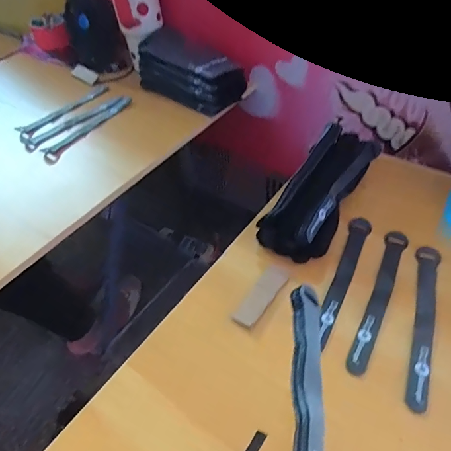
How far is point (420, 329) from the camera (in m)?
0.408
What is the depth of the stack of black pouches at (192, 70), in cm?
74.1
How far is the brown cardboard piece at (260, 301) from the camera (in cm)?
45.2
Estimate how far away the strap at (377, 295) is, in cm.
43.2
